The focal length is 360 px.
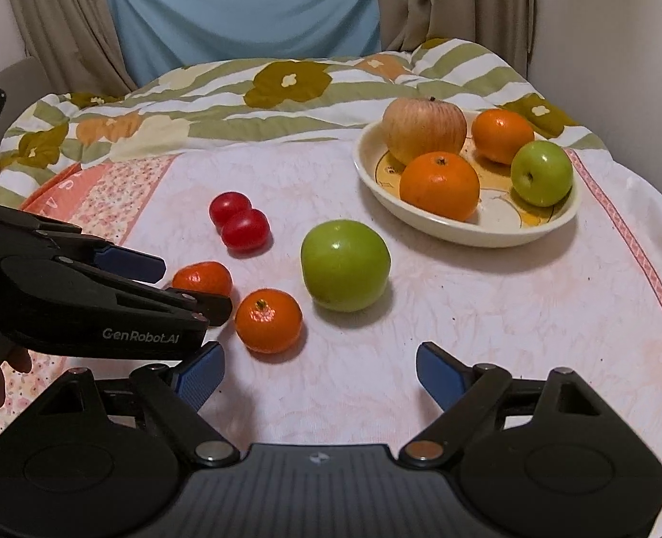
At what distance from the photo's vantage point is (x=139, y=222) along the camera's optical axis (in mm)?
294

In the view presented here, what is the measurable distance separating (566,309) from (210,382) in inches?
8.46

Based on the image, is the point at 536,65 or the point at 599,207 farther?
the point at 536,65

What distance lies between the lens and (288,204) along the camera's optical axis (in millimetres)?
289

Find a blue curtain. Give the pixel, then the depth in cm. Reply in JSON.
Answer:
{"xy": [241, 16], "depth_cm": 116.6}

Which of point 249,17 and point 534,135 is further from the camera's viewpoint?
point 249,17

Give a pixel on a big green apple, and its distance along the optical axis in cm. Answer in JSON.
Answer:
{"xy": [345, 266], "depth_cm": 18.6}

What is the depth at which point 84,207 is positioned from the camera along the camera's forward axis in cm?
32.5

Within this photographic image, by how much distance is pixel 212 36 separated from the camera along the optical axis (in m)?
1.214

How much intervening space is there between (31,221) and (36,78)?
5.236ft

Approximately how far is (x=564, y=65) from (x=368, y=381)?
132.3cm

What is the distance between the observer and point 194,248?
0.860 ft

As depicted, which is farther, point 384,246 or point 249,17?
point 249,17

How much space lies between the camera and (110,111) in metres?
0.962

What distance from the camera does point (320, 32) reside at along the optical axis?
4.075ft

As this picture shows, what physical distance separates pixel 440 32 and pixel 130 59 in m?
1.319

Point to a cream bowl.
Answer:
(373, 169)

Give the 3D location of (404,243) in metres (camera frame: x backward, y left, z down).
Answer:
(-0.249, -0.052, -0.018)

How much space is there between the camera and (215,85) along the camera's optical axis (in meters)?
0.967

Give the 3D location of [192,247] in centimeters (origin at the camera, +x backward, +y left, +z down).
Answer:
(-26.4, 10.8, -1.7)
